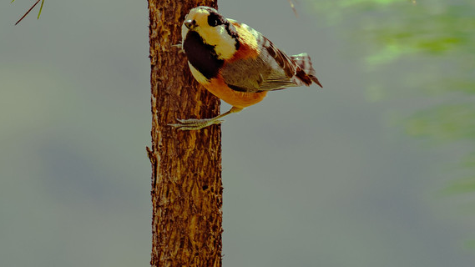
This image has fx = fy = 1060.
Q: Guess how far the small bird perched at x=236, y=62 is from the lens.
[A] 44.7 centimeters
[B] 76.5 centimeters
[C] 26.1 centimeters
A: [B] 76.5 centimeters
